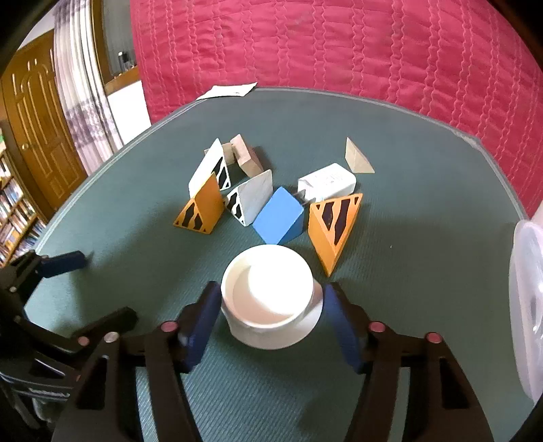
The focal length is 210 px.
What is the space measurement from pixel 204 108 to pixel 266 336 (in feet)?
1.53

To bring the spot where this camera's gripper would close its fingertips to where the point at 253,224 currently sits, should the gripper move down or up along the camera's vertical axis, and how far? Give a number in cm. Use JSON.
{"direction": "up", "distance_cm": 4.1}

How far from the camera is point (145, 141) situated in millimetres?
322

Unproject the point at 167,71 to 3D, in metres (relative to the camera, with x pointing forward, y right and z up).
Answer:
(0.537, -0.385, 0.586)

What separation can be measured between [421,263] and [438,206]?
8.6 centimetres

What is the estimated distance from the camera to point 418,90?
345mm

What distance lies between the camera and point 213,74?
512mm

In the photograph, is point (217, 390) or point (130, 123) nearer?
point (217, 390)

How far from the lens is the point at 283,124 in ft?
0.96

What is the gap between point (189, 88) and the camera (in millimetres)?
571

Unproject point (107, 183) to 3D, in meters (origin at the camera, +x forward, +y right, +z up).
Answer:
(0.245, -0.255, 0.072)

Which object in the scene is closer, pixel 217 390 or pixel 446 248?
pixel 217 390

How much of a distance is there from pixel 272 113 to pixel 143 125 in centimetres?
148.3

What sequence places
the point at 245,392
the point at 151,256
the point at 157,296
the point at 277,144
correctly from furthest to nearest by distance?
the point at 277,144 → the point at 151,256 → the point at 157,296 → the point at 245,392

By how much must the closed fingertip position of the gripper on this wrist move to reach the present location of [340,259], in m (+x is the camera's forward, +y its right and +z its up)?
(0.013, 0.047, 0.016)

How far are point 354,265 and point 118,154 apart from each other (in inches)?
16.67

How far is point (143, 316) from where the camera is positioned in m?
0.12

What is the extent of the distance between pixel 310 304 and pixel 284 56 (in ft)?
1.94

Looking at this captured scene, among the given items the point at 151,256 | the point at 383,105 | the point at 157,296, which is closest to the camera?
the point at 157,296

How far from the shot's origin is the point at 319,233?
0.13 meters

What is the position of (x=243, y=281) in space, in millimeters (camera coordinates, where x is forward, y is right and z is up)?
(118, -16, -29)

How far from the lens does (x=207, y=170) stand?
0.601 feet

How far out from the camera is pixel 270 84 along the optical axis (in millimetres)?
492

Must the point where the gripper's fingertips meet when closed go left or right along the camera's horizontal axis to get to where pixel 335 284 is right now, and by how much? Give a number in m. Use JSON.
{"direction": "right", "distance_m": 0.033}

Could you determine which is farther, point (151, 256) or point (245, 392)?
point (151, 256)

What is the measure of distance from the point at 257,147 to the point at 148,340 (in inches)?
9.40

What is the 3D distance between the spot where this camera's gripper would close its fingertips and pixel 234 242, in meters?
0.05
